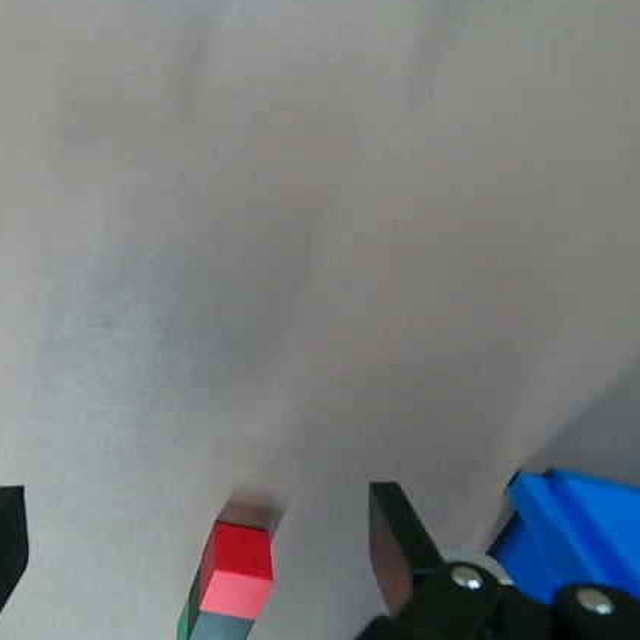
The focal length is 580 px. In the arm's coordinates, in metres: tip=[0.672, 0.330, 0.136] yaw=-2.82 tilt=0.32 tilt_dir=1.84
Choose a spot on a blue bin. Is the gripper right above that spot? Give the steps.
Blue bin: pixel (615, 528)
Spot straight below the gripper: (214, 283)
Gap right in the image ≈ 0.208 m
Gap up in the image ≈ -0.123 m
Image right, in the arm's axes = (cos(yaw), sin(yaw)) = (cos(-2.82), sin(-2.82)) = (-0.949, -0.316)
Image up, in the arm's axes = (-sin(yaw), cos(yaw)) = (0.316, -0.949)
Move = gap right * image right + gap up * image up = 0.208 * (-0.949, -0.316) + (-0.123) * (0.316, -0.949) = (-0.236, 0.051) m
Goal = tip + move = (0.672, 0.330) + (-0.236, 0.051) = (0.436, 0.381) m
Length of the move = sqrt((-0.236)^2 + 0.051^2) = 0.241 m
Lined up (within 0.02 m)? 0.241 >= 0.02, so no
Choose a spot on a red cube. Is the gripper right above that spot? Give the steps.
Red cube: pixel (241, 573)
Spot straight below the gripper: (214, 283)
Gap right in the image ≈ 0.012 m
Gap up in the image ≈ -0.166 m
Image right, in the arm's axes = (cos(yaw), sin(yaw)) = (cos(-2.82), sin(-2.82)) = (-0.949, -0.316)
Image up, in the arm's axes = (-sin(yaw), cos(yaw)) = (0.316, -0.949)
Move = gap right * image right + gap up * image up = 0.012 * (-0.949, -0.316) + (-0.166) * (0.316, -0.949) = (-0.064, 0.154) m
Goal = tip + move = (0.672, 0.330) + (-0.064, 0.154) = (0.608, 0.484) m
Length of the move = sqrt((-0.064)^2 + 0.154^2) = 0.167 m
Lined up (within 0.02 m)? 0.167 >= 0.02, so no
